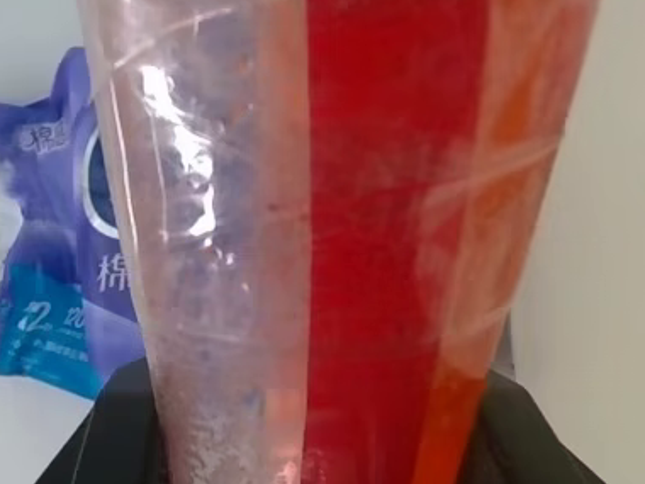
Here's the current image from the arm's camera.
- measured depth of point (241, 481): 67 millimeters
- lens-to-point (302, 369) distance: 61 millimeters
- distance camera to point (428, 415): 66 millimeters
